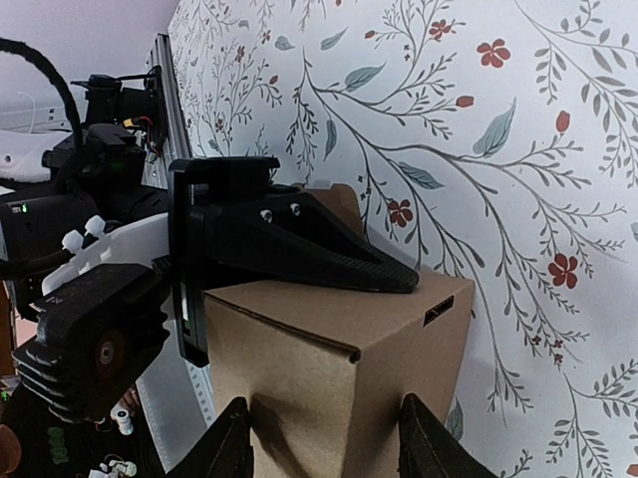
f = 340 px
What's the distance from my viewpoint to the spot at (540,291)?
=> 122 millimeters
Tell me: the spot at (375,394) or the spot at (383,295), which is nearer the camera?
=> the spot at (375,394)
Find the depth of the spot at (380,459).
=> 88 millimeters
